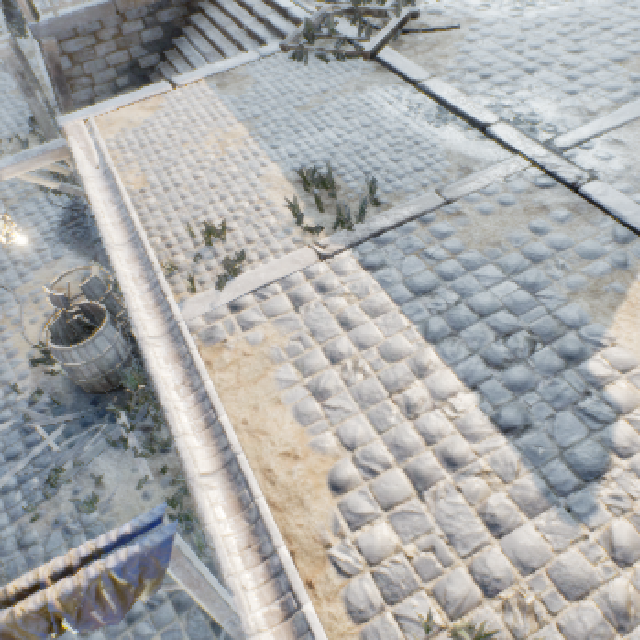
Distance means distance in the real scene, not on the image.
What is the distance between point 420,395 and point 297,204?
2.58 meters

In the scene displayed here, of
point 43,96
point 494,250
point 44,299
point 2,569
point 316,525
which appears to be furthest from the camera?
point 43,96

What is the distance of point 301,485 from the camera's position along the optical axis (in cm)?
405

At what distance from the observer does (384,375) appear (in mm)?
4540

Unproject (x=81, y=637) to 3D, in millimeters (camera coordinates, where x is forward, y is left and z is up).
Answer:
(6889, 2679, -3581)

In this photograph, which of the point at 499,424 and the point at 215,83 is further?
the point at 215,83

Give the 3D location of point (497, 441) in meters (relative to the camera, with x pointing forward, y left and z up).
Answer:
(4.01, -1.23, -0.83)

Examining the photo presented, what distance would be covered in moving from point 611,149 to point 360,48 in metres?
3.90

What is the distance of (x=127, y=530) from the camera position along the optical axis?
169 inches

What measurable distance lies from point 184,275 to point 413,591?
3570 mm

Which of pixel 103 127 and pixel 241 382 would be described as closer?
pixel 241 382

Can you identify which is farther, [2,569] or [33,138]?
[33,138]

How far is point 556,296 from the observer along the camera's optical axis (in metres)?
4.77

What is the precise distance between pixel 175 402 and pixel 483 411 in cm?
234

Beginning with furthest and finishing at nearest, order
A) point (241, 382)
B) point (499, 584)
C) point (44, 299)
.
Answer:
point (44, 299)
point (241, 382)
point (499, 584)

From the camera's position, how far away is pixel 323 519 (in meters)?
3.86

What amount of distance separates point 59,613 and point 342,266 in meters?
3.42

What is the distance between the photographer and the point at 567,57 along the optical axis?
7.37 meters

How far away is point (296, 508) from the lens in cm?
394

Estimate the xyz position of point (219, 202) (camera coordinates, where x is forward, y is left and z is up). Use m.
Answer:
(6.48, 1.09, 1.30)

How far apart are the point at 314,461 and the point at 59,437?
19.8ft

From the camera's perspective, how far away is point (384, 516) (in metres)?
3.81

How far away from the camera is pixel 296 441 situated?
4287 millimetres
